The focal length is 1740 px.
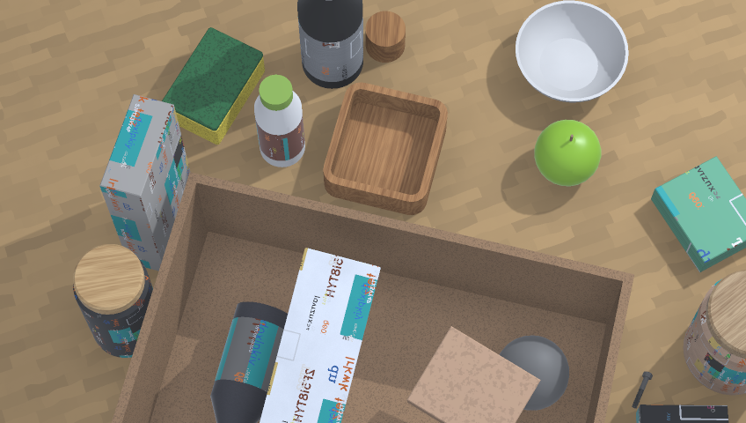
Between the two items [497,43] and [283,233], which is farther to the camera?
[497,43]

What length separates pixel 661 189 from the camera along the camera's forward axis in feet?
5.365

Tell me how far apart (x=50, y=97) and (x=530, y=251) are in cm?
51.1

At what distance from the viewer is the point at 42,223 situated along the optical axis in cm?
165.2

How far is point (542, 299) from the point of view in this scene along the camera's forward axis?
1.592 m

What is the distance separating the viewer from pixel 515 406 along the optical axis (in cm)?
146.9

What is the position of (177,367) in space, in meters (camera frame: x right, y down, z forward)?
(-0.179, 0.142, 1.595)

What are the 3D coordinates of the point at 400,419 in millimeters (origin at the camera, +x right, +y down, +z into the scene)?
(25, 188, 1576)

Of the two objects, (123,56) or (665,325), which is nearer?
(665,325)

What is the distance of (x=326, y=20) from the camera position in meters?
1.591

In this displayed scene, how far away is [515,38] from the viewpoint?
1.726m

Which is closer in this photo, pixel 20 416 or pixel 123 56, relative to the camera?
pixel 20 416

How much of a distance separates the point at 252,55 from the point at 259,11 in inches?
3.08

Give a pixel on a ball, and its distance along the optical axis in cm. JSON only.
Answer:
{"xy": [540, 366], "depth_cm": 152.7}

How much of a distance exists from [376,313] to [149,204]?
24.7cm

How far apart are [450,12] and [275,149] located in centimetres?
24.2

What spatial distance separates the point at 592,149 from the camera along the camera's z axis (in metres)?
1.625

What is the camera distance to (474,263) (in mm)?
1550
